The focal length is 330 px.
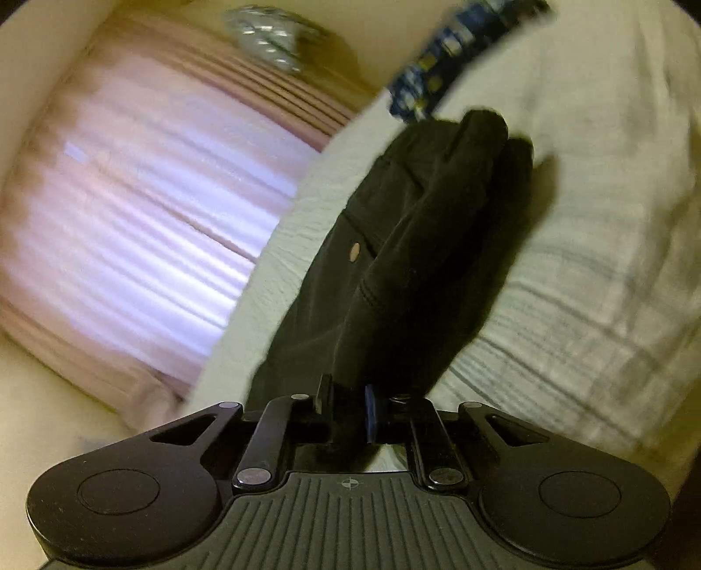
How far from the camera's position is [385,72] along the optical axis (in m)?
1.720

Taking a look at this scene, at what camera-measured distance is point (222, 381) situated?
2.590 feet

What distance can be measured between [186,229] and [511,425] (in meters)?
2.072

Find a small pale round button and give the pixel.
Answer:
(354, 250)

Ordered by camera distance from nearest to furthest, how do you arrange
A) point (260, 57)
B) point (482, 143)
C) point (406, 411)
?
point (406, 411), point (482, 143), point (260, 57)

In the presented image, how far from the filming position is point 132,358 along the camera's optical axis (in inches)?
71.14

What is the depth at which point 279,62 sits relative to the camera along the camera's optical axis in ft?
5.123

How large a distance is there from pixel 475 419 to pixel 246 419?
6.4cm

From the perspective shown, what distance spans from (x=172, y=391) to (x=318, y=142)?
1868mm

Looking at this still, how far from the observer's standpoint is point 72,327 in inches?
63.43

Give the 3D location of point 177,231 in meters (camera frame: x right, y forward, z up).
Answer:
(-1.069, 1.775, 0.443)

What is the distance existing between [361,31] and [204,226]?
152.4cm

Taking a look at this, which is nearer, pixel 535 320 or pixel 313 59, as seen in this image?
pixel 535 320

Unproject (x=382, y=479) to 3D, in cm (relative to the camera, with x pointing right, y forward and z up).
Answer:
(0.6, 5.9, -3.5)

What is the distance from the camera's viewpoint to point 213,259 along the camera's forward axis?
6.182ft

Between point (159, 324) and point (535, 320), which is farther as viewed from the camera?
point (159, 324)

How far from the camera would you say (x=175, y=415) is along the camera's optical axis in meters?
1.667

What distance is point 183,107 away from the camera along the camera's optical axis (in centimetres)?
159.8
